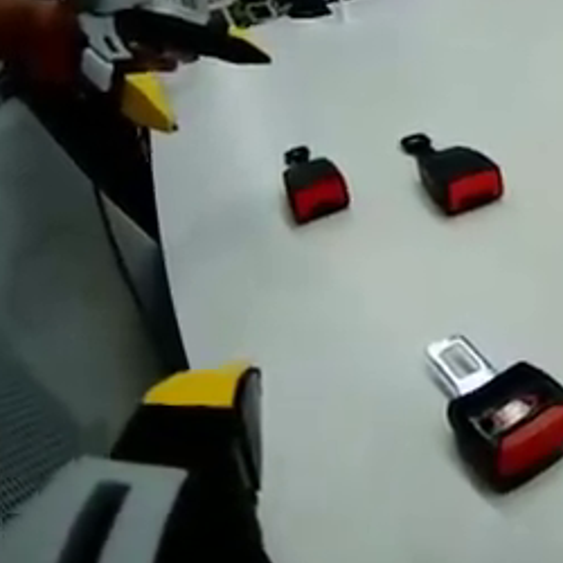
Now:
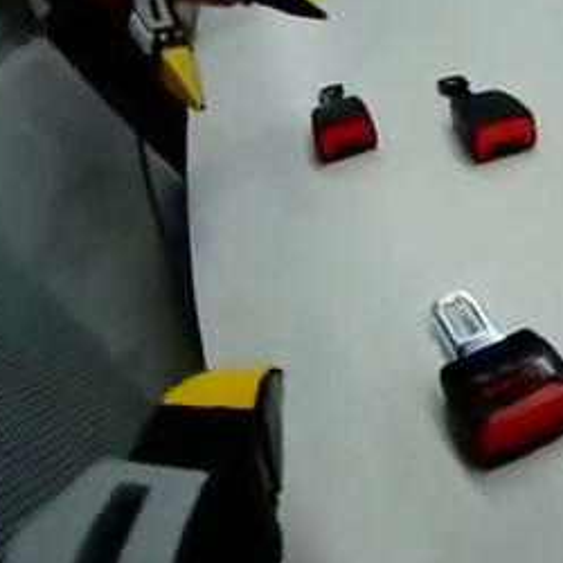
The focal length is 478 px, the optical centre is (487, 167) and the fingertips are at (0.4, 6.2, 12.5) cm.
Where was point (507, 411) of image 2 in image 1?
[516, 436]
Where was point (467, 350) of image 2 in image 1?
[468, 387]
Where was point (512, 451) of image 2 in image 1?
[524, 473]
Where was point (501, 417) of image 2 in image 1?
[511, 443]
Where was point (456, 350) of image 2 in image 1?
[457, 389]
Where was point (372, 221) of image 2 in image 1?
[353, 278]
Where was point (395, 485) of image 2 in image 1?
[418, 517]
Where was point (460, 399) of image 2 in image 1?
[470, 431]
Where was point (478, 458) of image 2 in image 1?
[494, 482]
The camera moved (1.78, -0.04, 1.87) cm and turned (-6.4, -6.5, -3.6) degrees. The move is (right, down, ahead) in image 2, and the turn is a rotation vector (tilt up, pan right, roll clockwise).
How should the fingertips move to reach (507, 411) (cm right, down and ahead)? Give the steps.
Match in image 1: (516, 436)
Lens distortion: large, but it mostly cancels out here
Corrected for the turn = (516, 436) rotated by (6.4, 6.5, 3.6) degrees = (553, 375)
Shift in x = 553 - 507 = 46 px
Pixels from centre = 553 - 487 = 66 px
Depth = (focal length * move right - pixels from centre * move ahead) / shift = (478 * 1.78 - 66 * 1.87) / 46 = (850.84 - 123.42) / 46 = 727.42 / 46 = 15.8 cm
Right of the camera: about 0.7 cm
Down from the camera: about 8.9 cm
Offset = (right, down, depth) - fingertips = (0.7, 8.9, 15.8) - (0.4, 6.2, 12.5) = (0.3, 2.7, 3.3) cm
Would the fingertips close on that exact spot? no
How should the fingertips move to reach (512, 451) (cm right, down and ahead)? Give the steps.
Match in image 1: (524, 473)
Lens distortion: large, but it mostly cancels out here
Corrected for the turn = (524, 473) rotated by (6.4, 6.5, 3.6) degrees = (558, 409)
Shift in x = 558 - 512 = 46 px
Pixels from centre = 558 - 487 = 71 px
Depth = (focal length * move right - pixels from centre * move ahead) / shift = (478 * 1.78 - 71 * 1.87) / 46 = (850.84 - 132.77) / 46 = 718.07 / 46 = 15.6 cm
Right of the camera: about 0.9 cm
Down from the camera: about 10.7 cm
Offset = (right, down, depth) - fingertips = (0.9, 10.7, 15.6) - (0.4, 6.2, 12.5) = (0.5, 4.5, 3.1) cm
Would the fingertips close on that exact spot? no
